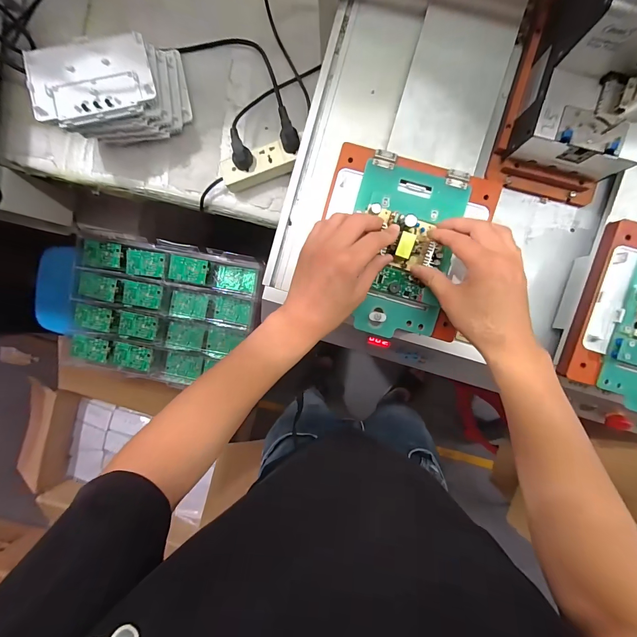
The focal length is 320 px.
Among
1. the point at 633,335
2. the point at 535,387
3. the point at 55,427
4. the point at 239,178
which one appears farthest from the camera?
the point at 55,427

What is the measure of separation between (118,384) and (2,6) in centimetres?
99.4

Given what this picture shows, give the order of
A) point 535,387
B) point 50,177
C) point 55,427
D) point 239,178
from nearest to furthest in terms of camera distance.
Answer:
point 535,387 < point 239,178 < point 50,177 < point 55,427

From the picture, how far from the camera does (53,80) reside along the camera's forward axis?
1.636ft

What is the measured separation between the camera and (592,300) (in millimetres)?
387

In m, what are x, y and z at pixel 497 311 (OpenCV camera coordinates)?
(0.168, -0.006, 0.298)

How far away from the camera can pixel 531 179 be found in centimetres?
42.6

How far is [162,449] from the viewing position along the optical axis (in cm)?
31.5

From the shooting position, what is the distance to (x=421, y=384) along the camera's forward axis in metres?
1.343

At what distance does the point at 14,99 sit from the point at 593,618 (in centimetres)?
109.6

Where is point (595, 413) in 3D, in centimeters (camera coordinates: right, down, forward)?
(41.4, 14.3, 47.4)

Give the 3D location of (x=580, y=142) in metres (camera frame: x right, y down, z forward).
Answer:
(0.297, -0.200, 0.359)

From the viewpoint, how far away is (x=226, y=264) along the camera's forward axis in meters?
0.829

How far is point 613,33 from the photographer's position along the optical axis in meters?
0.301

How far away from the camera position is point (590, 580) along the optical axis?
0.884 ft

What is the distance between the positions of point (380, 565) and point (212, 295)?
707 mm

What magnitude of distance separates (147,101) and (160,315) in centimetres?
48.7

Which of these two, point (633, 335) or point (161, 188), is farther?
point (161, 188)

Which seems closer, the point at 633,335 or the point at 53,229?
the point at 633,335

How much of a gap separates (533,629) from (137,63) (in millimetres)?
841

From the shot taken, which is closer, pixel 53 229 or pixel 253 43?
pixel 253 43

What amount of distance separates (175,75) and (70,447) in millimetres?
1305

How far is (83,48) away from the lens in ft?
1.670
